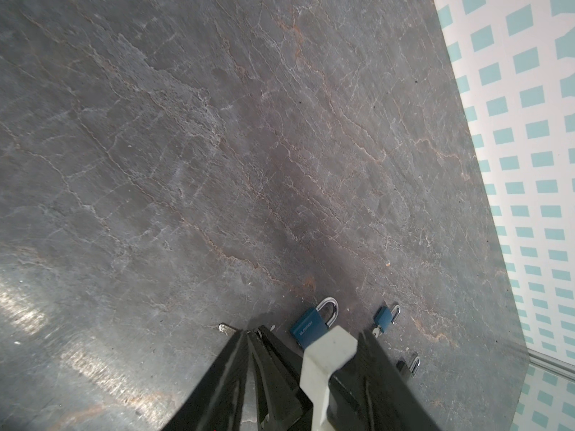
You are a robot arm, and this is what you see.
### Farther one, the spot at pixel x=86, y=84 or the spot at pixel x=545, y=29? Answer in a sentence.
Of the pair the spot at pixel x=86, y=84 and the spot at pixel x=545, y=29, the one farther out is the spot at pixel x=545, y=29.

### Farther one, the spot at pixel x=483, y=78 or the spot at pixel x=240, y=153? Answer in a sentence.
Of the pair the spot at pixel x=483, y=78 and the spot at pixel x=240, y=153, the one farther out is the spot at pixel x=483, y=78.

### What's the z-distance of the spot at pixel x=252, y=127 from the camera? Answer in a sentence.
In this image, the depth of the spot at pixel x=252, y=127 is roughly 9.2 inches.

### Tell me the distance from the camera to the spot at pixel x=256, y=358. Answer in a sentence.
The photo places the spot at pixel x=256, y=358 at a depth of 8.3 inches.

